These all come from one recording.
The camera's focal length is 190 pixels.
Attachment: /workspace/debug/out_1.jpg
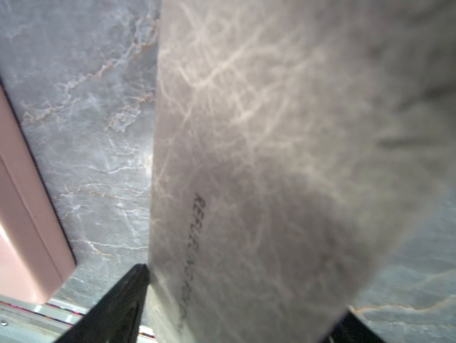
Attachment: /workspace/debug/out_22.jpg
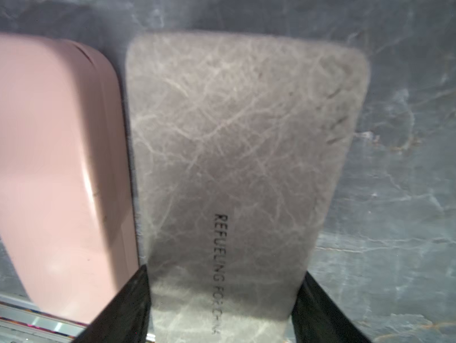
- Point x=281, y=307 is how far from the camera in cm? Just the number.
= 9
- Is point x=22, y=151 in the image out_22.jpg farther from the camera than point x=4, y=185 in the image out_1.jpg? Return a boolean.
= false
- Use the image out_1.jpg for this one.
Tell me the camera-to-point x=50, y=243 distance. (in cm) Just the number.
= 13
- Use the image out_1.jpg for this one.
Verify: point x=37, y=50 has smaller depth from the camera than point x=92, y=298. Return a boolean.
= true
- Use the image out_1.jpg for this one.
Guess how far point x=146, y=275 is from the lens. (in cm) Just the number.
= 10
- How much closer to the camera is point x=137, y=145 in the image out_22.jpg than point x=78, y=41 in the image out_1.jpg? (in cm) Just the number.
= 2
